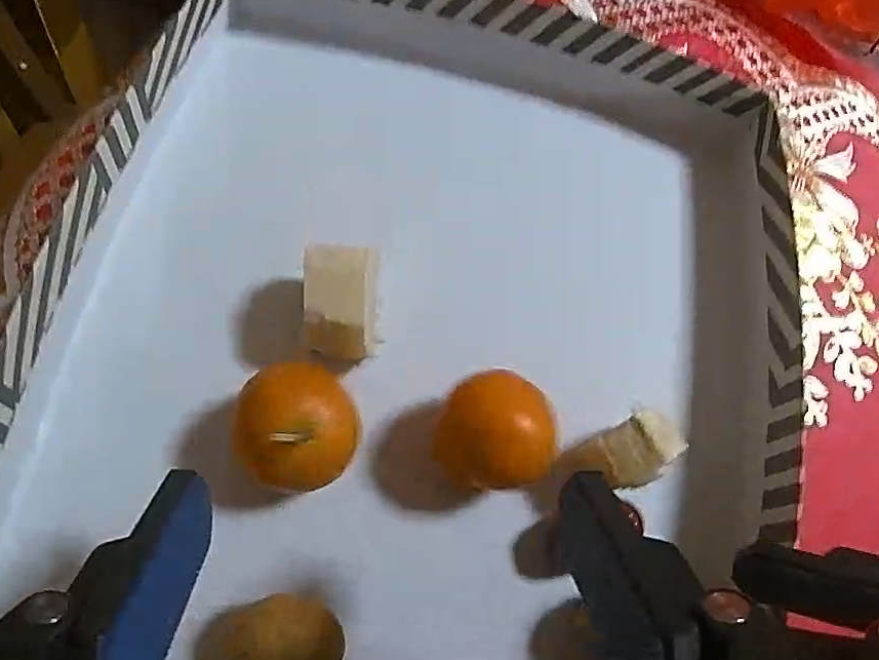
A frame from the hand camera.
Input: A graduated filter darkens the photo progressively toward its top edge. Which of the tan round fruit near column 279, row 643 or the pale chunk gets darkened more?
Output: the pale chunk
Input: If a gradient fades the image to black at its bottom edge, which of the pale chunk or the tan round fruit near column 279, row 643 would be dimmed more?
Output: the tan round fruit
